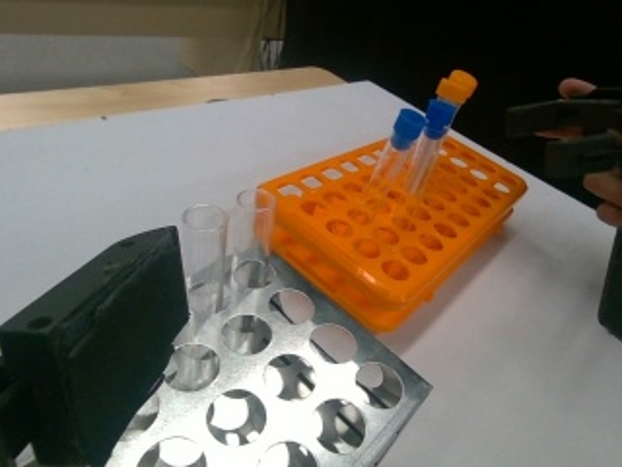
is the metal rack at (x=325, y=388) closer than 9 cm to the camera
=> No.
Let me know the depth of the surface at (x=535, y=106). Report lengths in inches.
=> 13.0 in.
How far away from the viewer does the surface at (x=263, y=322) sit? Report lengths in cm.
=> 16.7 cm.
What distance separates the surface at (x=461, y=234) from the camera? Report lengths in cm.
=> 29.2 cm.
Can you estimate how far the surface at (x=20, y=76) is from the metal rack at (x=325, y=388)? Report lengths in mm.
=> 2059 mm.
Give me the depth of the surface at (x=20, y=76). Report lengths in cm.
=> 173.6 cm.
